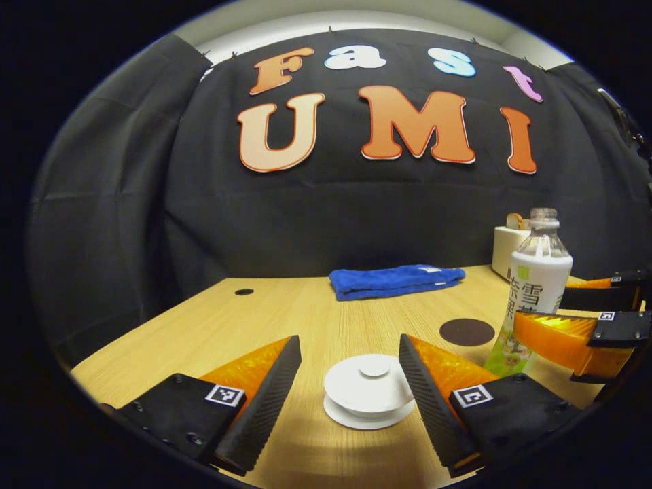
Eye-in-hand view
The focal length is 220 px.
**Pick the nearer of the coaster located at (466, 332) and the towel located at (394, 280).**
The coaster.

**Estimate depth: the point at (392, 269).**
60 cm.

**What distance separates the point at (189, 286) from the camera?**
75 cm.

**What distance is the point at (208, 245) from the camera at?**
72 cm.

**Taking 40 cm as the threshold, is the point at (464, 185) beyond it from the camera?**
Yep.

